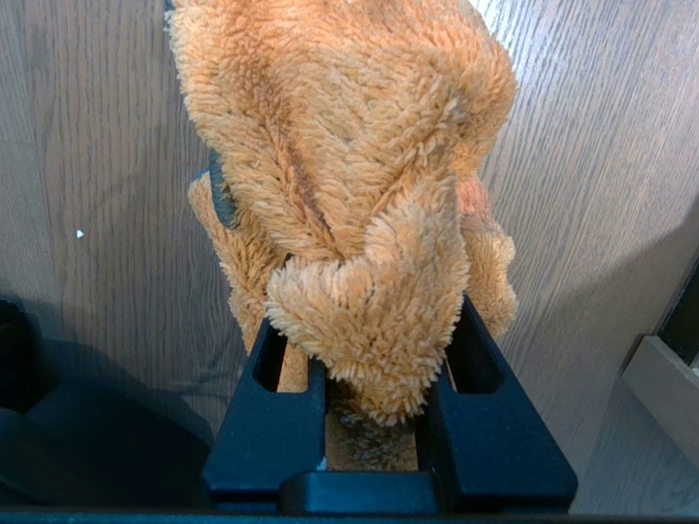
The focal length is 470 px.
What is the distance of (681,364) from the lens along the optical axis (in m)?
0.468

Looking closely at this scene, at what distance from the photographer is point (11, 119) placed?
0.390 meters

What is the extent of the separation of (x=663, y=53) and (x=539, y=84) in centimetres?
10.5

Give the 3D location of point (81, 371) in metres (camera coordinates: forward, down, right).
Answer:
(0.503, 0.122, -0.301)

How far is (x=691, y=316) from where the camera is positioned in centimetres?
47.3

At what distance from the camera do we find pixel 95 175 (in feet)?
1.357

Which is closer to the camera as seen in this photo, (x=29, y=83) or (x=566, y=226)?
(x=29, y=83)

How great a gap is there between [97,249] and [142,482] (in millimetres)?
220

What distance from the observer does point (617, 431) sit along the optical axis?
59.2cm

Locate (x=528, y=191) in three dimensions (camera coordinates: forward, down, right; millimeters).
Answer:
(443, -66, 165)

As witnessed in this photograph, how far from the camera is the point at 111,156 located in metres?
0.407

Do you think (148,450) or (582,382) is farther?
(582,382)

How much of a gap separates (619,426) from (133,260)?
0.599 m

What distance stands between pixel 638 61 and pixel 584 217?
139mm

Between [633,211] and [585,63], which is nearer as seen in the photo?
[585,63]

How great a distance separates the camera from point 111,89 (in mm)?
384

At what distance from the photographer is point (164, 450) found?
446mm
